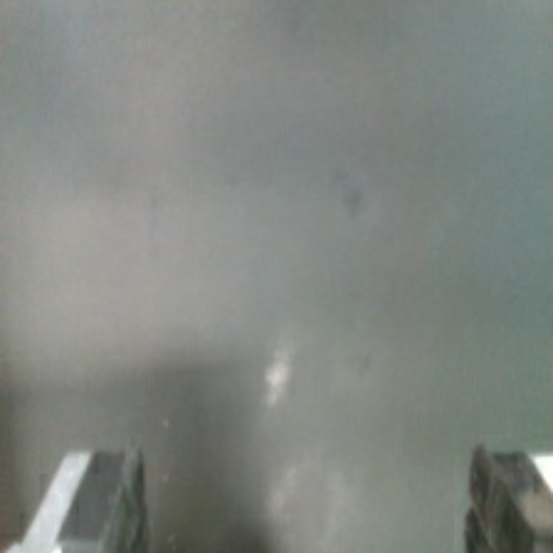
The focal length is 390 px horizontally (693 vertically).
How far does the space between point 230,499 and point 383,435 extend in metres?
0.065

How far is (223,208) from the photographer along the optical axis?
0.121 metres

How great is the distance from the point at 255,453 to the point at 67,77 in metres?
0.091

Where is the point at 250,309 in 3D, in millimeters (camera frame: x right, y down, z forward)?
(-10, 7, 132)

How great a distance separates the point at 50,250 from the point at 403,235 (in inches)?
4.56

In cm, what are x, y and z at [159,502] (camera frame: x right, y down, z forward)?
(-4.2, 4.5, 13.6)

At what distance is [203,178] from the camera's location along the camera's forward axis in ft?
0.386

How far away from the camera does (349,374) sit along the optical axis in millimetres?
151

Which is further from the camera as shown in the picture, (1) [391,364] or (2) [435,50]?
(1) [391,364]

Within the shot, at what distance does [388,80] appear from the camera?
0.428ft

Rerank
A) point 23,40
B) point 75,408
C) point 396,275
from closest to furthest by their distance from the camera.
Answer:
1. point 23,40
2. point 75,408
3. point 396,275

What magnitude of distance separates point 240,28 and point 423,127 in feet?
0.224

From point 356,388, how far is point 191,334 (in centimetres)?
6.6

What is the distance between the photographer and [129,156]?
4.33 inches

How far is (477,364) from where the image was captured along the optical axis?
17.3cm

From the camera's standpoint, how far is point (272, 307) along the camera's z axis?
0.440ft

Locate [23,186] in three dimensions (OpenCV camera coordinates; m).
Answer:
(-0.068, -0.013, 0.103)

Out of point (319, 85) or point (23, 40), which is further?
point (319, 85)

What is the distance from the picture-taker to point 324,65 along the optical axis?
4.82 inches

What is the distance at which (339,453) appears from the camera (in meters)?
0.158

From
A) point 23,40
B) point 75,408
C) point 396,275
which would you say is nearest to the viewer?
point 23,40

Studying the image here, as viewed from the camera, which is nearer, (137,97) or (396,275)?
(137,97)
